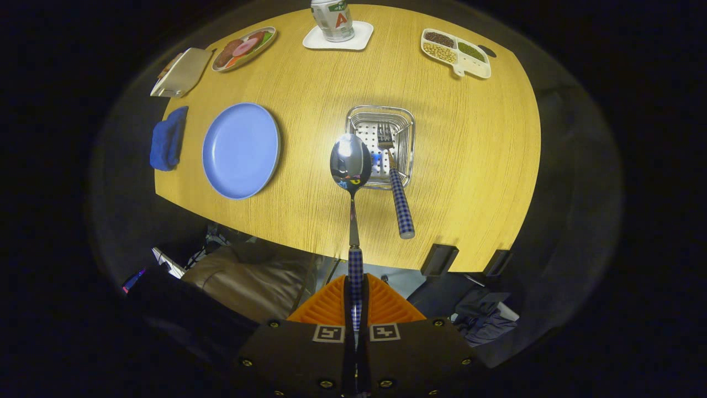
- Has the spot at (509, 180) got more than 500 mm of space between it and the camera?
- no
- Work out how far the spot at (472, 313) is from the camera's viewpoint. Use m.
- 0.528 m
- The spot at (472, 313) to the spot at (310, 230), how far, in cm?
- 78.8 cm
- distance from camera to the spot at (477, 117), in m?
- 0.239 m
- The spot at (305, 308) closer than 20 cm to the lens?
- yes
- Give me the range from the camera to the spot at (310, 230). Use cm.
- 33.0 cm
